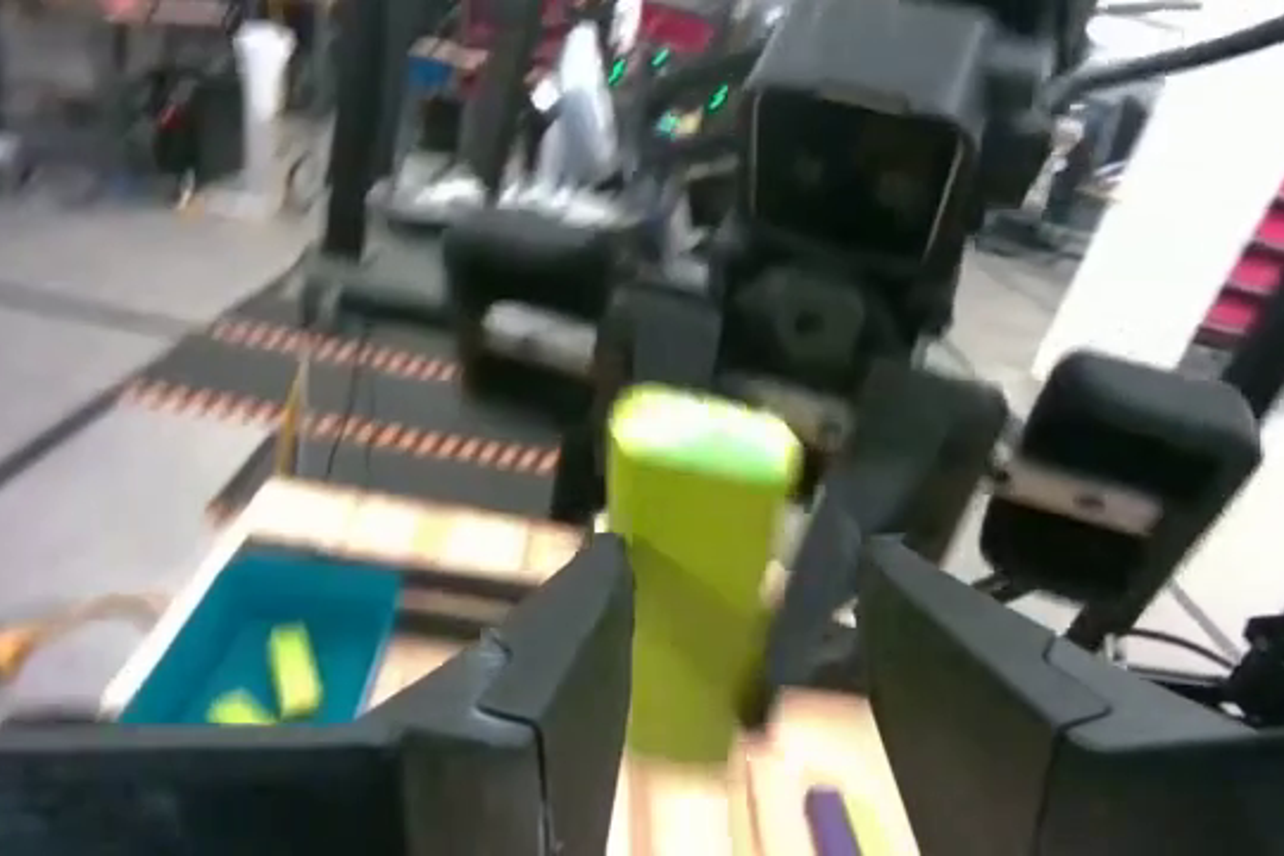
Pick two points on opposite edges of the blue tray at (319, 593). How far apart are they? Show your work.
Actual size ~ 10.7 cm
Opposite edges: (260, 552), (260, 702)
Size in pixels = 702 - 552 = 150 px
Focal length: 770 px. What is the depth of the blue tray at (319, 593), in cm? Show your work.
Depth = focal length * actual size / size in pixels = 770 * 10.7 / 150 = 54.9 cm
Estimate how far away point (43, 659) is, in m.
1.457
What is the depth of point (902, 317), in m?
0.185
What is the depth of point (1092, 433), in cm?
16.6
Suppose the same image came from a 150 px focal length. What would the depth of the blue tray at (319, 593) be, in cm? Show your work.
Depth = focal length * actual size / size in pixels = 150 * 10.7 / 150 = 10.7 cm
